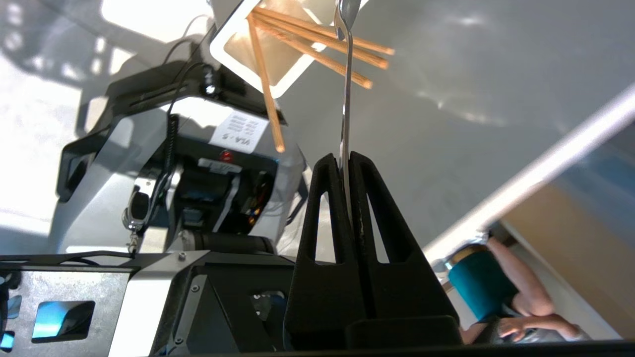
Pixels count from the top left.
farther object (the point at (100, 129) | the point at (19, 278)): the point at (100, 129)
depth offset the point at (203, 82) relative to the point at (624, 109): 49.7 cm
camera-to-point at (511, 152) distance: 18.8 cm
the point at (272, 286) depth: 48.6 cm
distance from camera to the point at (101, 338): 40.0 cm
